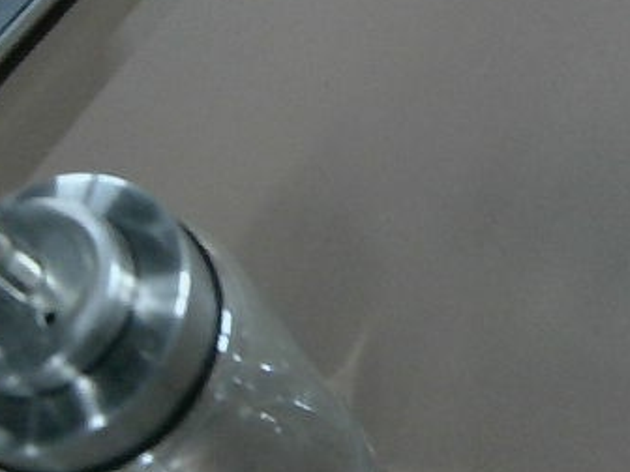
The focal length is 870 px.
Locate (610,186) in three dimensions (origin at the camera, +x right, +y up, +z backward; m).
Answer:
(0.110, 0.018, -0.314)

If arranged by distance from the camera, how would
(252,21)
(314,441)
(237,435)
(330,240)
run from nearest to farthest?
(237,435) → (314,441) → (330,240) → (252,21)

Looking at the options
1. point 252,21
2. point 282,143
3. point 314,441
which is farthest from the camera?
point 252,21

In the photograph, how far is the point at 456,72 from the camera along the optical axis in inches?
13.82

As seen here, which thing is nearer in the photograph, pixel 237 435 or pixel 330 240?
pixel 237 435

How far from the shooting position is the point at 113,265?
0.150m

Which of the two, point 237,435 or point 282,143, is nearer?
point 237,435

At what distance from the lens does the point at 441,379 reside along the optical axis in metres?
0.300

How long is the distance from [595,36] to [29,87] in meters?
0.251

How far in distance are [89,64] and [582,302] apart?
0.242 meters

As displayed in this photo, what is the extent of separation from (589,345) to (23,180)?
241 mm

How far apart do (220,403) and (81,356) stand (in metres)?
0.031

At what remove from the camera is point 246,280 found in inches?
13.18

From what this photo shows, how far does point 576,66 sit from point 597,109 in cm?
2.2

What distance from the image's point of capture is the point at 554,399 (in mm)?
288

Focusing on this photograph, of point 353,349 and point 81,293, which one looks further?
point 353,349

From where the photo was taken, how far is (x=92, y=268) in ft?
0.491

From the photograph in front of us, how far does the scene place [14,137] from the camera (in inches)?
15.36

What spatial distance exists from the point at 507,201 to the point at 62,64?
0.701 feet

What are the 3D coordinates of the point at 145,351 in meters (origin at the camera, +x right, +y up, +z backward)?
(-0.028, -0.019, -0.150)

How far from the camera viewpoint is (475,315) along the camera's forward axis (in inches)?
12.08

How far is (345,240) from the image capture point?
331 mm

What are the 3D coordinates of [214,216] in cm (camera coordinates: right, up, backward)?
(-3.9, 0.8, -34.9)
